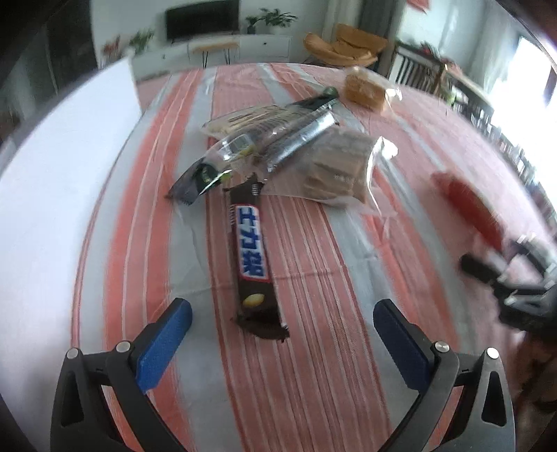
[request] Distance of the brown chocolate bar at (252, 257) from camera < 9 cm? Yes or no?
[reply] no
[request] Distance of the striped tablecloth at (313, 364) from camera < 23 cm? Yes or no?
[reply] yes
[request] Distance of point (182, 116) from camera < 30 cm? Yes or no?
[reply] yes
